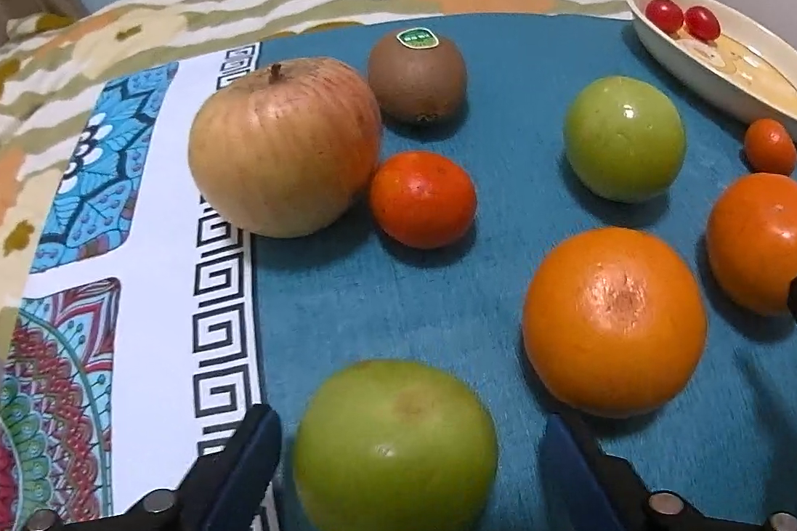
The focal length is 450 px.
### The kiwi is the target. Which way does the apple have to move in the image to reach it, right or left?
Right.

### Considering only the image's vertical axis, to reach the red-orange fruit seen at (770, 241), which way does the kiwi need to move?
Down.

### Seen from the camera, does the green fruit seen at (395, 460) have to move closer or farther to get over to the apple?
Farther.

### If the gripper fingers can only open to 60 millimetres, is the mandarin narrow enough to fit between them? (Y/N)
Y.

